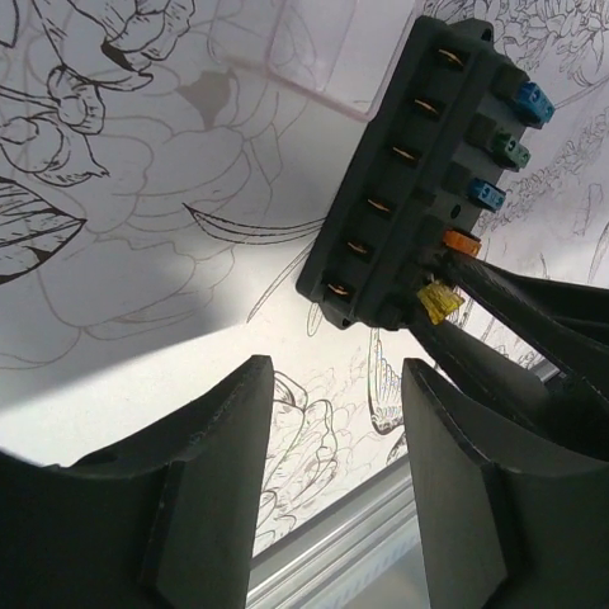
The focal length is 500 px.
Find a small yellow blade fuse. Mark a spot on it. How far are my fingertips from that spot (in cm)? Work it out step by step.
Where the fingertips would meet: at (321, 366), depth ≈ 15.0 cm
Small yellow blade fuse: at (440, 301), depth ≈ 16.0 cm
Ahead = object depth - fingertip depth = 16.0 - 15.0 = 1.0 cm
Right of the fingertips ≈ 3.8 cm
Down from the fingertips ≈ -2.0 cm
Straight-line distance = √(ahead² + right² + down²) = √(1.0² + 3.8² + (-2.0)²) = 4.4 cm
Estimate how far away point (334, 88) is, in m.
0.139
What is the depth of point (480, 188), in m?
0.157
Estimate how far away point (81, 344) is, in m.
0.126
